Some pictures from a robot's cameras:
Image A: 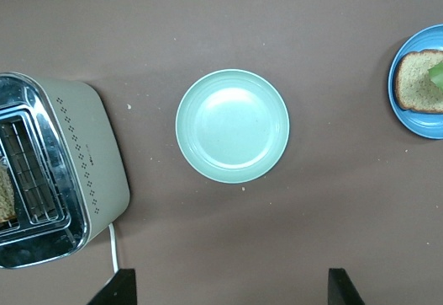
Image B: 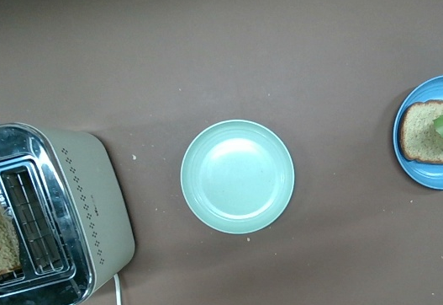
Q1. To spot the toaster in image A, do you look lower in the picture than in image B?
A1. no

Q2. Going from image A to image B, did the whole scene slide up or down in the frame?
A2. down

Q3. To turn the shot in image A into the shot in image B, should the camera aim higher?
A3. yes

